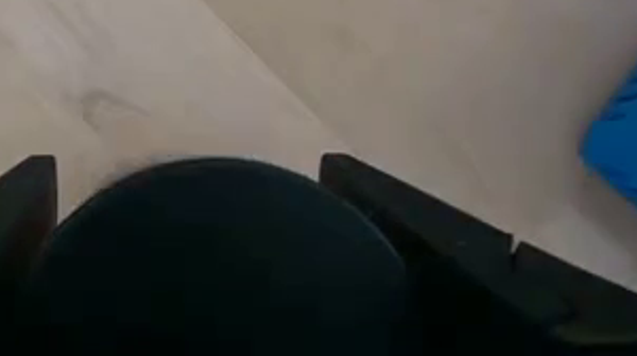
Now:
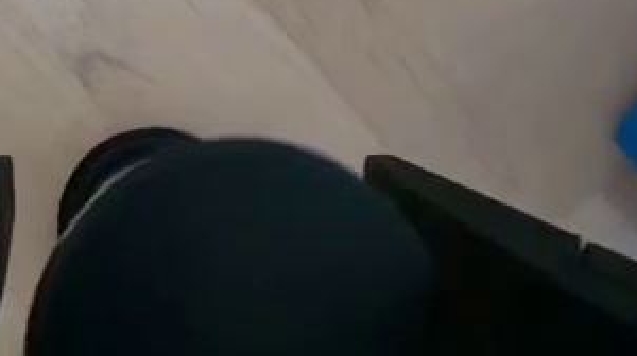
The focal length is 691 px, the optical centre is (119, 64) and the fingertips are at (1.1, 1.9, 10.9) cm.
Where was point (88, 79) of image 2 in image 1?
[90, 116]
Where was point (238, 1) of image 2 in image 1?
[228, 42]
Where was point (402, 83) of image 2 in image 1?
[380, 109]
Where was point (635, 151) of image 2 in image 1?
[598, 163]
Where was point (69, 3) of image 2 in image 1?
[71, 49]
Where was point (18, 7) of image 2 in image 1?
[24, 54]
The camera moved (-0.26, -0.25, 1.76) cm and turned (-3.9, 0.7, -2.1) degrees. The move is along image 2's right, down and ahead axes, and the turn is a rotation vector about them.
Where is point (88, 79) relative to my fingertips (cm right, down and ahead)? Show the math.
Same point in image 1: (90, 116)
Lens distortion: small
Without the rotation = (90, 116) rotated by (3.9, -0.7, 2.1) degrees = (81, 68)
Disparity in y = 68 - 79 = -11 px
Pixels from centre = 68 - 64 = 4 px
Depth = (focal length × move down - pixels from centre × move ahead) / disparity = (691 × (-0.25) - 4 × 1.76) / (-11) = (-172.75 - 7.04) / (-11) = -179.79 / (-11) = 16.3 cm
Right of the camera = (x - centre x) × depth / focal length = (88 - 119) × 16.3 / 691 = -0.7 cm
Down from the camera = (y - centre y) × depth / focal length = (79 - 64) × 16.3 / 691 = 0.4 cm
From the fingertips = (right, down, depth) - fingertips = (-0.7, 0.4, 16.3) - (1.1, 1.9, 10.9) = (-1.8, -1.5, 5.4) cm
If I closed now, would that point be between the fingertips? no
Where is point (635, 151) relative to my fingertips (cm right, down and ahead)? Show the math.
Same point in image 1: (598, 163)
Lens distortion: small
Without the rotation = (598, 163) rotated by (3.9, -0.7, 2.1) degrees = (579, 132)
Disparity in x = 579 - 635 = -56 px
Pixels from centre = 579 - 119 = 460 px
Depth = (focal length × move right - pixels from centre × move ahead) / disparity = (691 × (-0.26) - 460 × 1.76) / (-56) = (-179.66 - 809.6) / (-56) = -989.26 / (-56) = 17.7 cm
Right of the camera ≈ 13.4 cm
Down from the camera ≈ 2.3 cm
From the fingertips = (right, down, depth) - fingertips = (13.4, 2.3, 17.7) - (1.1, 1.9, 10.9) = (12.3, 0.4, 6.8) cm
If I closed now, would that point be between the fingertips? no
